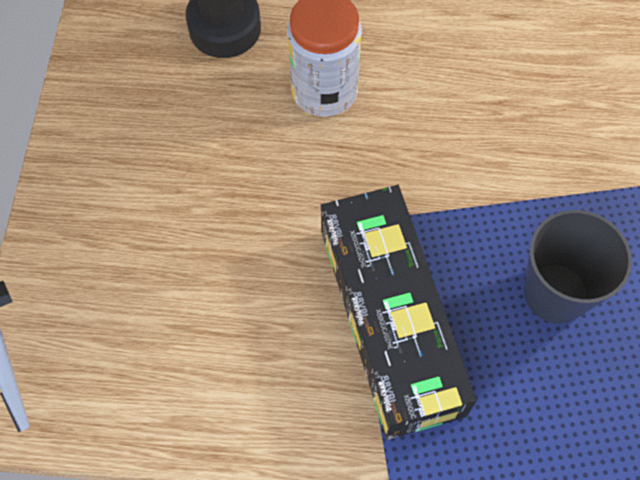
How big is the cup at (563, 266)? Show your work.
Actual span ~ 10.3 cm
Opposite edges: (524, 292), (620, 231)
Apparent span = sqrt((620 - 524)**2 + (292 - 231)**2) = 114 px
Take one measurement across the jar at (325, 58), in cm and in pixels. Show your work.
Actual span ~ 6.8 cm
Opposite edges: (289, 58), (359, 58)
Apparent span = 359 - 289 = 70 px
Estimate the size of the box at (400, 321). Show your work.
Actual span ~ 22.0 cm
Opposite edges: (361, 194), (433, 426)
Apparent span = sqrt((433 - 361)**2 + (426 - 194)**2) = 243 px
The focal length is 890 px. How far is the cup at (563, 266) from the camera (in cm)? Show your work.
Distance from the camera = focal length * actual span / apparent span = 890 * 10.3 / 114 = 80.4 cm
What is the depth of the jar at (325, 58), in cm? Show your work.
Distance from the camera = focal length * actual span / apparent span = 890 * 6.8 / 70 = 86.5 cm
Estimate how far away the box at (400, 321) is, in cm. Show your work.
Distance from the camera = focal length * actual span / apparent span = 890 * 22.0 / 243 = 80.6 cm
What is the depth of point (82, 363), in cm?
83.3
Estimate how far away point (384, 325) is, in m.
0.78
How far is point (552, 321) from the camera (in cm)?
83.8
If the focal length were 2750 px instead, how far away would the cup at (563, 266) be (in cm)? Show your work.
Distance from the camera = focal length * actual span / apparent span = 2750 * 10.3 / 114 = 248.5 cm
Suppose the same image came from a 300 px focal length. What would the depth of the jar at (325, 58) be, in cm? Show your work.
Distance from the camera = focal length * actual span / apparent span = 300 * 6.8 / 70 = 29.1 cm
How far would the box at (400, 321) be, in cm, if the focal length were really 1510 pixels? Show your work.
Distance from the camera = focal length * actual span / apparent span = 1510 * 22.0 / 243 = 136.7 cm
